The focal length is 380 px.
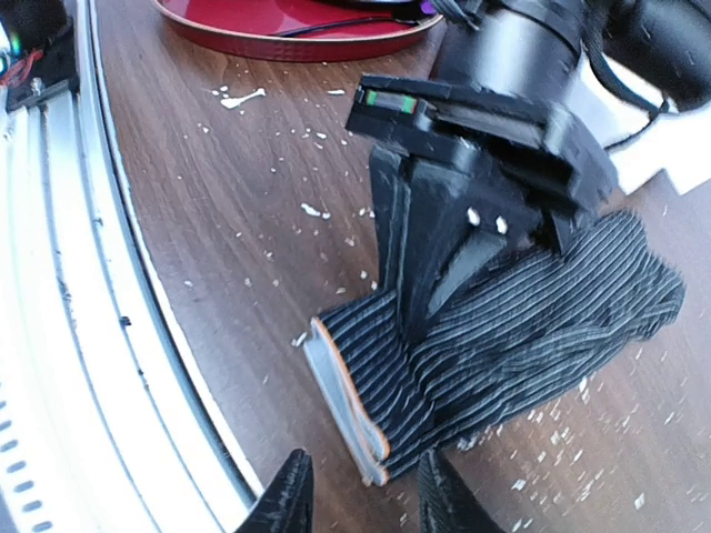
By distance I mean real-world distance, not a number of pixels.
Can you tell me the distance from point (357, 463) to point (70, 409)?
0.481 feet

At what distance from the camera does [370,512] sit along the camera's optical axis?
15.5 centimetres

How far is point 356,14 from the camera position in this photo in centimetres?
30.2

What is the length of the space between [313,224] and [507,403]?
140 mm

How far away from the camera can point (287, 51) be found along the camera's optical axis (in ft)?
0.82

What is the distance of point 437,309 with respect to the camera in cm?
16.1

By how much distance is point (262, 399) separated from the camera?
0.17 metres

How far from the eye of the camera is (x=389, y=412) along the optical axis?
5.56 inches

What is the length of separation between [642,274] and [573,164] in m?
0.16

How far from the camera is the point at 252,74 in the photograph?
251 millimetres

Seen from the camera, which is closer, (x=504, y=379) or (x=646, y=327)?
(x=504, y=379)

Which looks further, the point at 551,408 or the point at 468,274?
the point at 551,408

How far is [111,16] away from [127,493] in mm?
401

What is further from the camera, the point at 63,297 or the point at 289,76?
the point at 289,76

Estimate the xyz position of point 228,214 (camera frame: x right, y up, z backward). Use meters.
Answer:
(-0.074, 0.027, -0.202)

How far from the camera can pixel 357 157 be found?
23.5 cm

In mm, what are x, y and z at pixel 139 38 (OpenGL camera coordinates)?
(-194, 198, -251)

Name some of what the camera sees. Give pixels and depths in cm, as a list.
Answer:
- underwear (522,334): 17.8 cm
